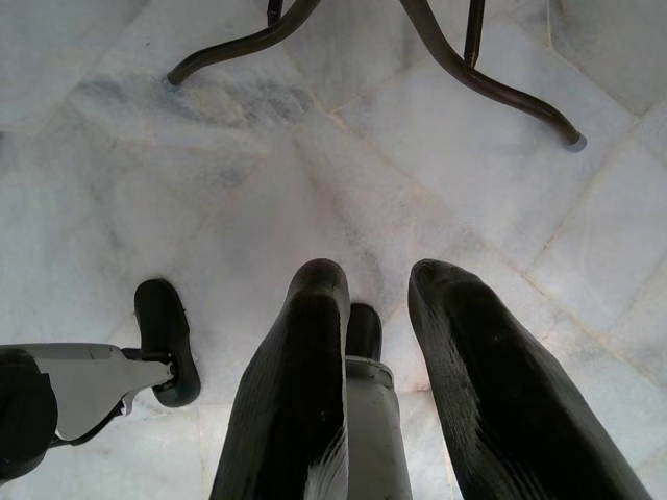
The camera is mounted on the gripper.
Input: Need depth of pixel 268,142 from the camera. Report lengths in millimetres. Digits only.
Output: 666
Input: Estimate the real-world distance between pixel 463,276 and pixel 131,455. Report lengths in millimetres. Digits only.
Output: 735
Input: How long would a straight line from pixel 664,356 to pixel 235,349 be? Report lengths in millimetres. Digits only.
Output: 640
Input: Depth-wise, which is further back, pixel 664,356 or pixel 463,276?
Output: pixel 664,356
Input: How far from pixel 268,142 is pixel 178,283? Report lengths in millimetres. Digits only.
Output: 265
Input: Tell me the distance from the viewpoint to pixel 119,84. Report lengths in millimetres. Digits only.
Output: 691
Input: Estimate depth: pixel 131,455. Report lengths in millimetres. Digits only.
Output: 656
